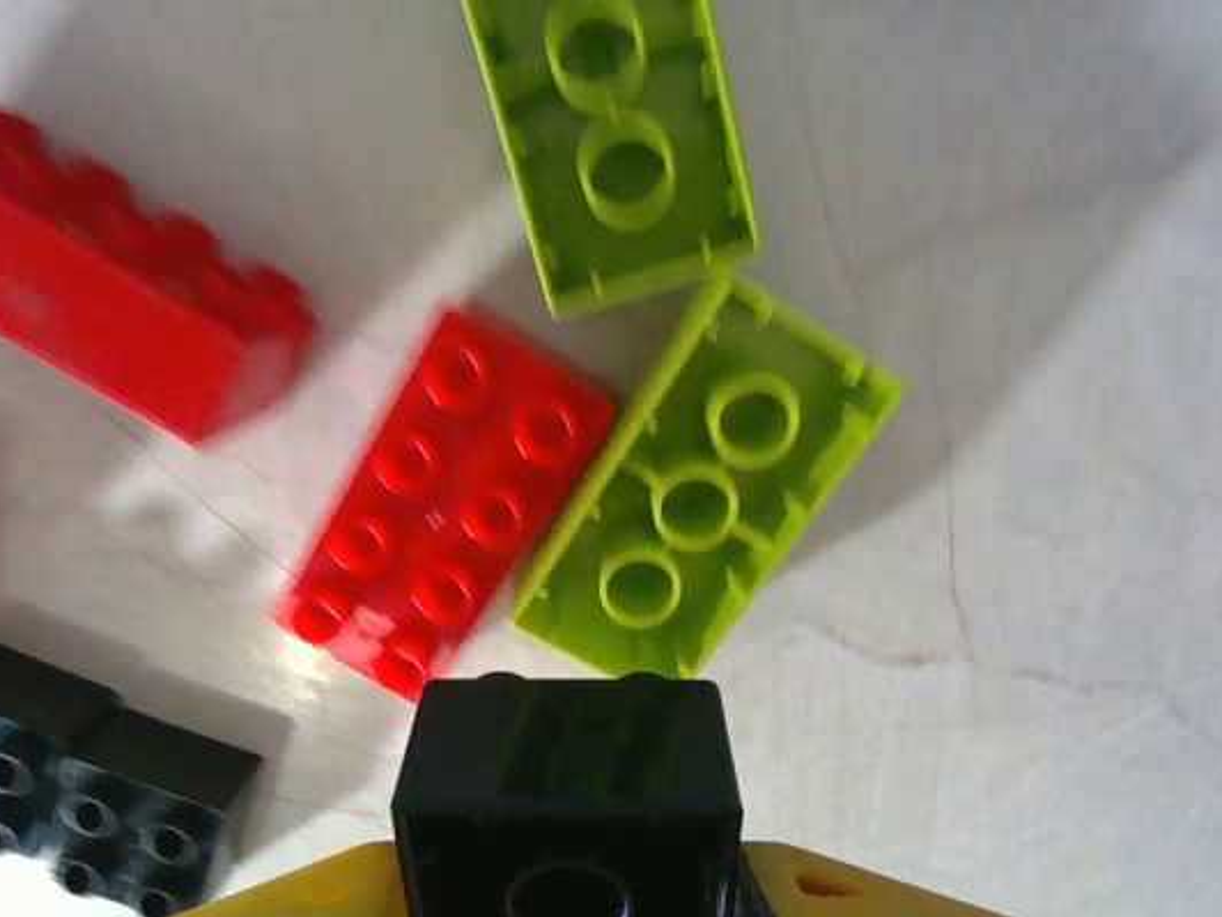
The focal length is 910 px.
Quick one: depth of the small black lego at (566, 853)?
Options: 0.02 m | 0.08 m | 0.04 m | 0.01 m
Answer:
0.08 m
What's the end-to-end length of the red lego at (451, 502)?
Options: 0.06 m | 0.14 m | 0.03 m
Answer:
0.06 m
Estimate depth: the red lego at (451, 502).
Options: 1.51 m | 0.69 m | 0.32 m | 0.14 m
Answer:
0.14 m
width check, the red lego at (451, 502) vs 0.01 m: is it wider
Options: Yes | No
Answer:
Yes
